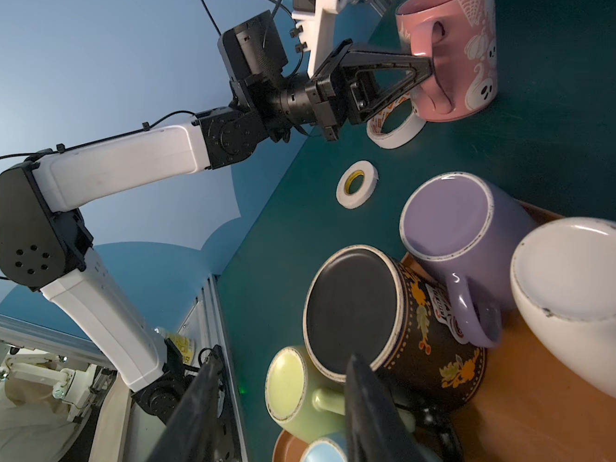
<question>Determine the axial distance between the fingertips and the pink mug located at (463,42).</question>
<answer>26.6 cm</answer>
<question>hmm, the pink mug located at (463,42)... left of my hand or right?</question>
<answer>right</answer>
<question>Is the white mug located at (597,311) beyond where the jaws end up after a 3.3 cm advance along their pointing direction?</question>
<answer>yes</answer>
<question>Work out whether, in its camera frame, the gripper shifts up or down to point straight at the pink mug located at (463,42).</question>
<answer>up</answer>
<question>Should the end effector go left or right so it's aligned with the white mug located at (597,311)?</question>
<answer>right</answer>
